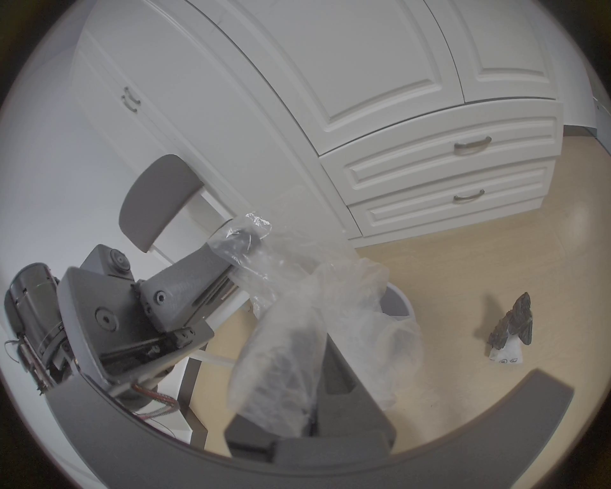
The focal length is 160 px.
- pixel 375,129 distance to camera (centimetres): 32
- pixel 453,291 z-depth (centimetres): 40
- d(pixel 214,184, pixel 453,291) (centimetres): 91
- depth at pixel 274,110 (centimetres): 33
- which farther pixel 205,261 vs pixel 306,122: pixel 306,122
- range pixel 183,290 to pixel 274,110 (centimetres): 44
- camera depth of pixel 183,290 (centimetres): 7
